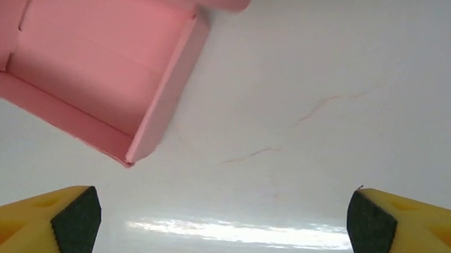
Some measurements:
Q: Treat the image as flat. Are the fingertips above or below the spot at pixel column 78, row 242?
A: above
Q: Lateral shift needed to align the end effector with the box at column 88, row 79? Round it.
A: 11 cm left
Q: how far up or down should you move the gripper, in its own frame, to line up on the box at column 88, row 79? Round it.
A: 4 cm down
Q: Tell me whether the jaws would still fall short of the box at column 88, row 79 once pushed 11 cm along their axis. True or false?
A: true
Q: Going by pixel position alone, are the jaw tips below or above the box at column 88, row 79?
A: below
